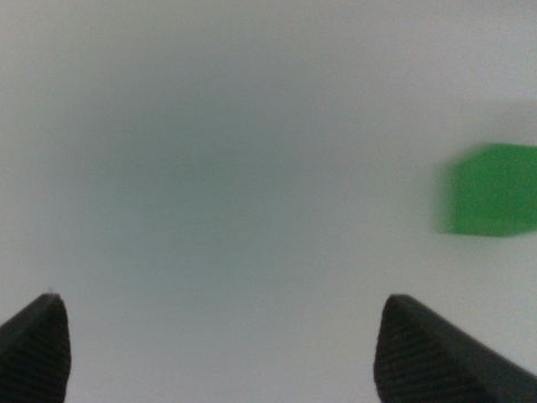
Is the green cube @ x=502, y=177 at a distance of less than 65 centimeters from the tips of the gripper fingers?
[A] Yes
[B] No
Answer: [A] Yes
